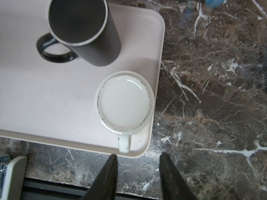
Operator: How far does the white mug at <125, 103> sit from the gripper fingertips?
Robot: approx. 74 mm
